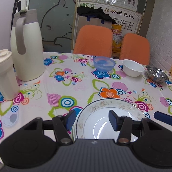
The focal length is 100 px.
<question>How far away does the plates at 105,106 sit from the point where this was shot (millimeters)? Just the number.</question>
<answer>233</answer>
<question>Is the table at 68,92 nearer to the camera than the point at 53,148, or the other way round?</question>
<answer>point at 53,148</answer>
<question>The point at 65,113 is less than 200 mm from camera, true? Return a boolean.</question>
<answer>false</answer>
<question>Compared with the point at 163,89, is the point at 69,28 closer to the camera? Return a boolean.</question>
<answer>false</answer>
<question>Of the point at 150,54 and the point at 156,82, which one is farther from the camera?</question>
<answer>point at 150,54</answer>
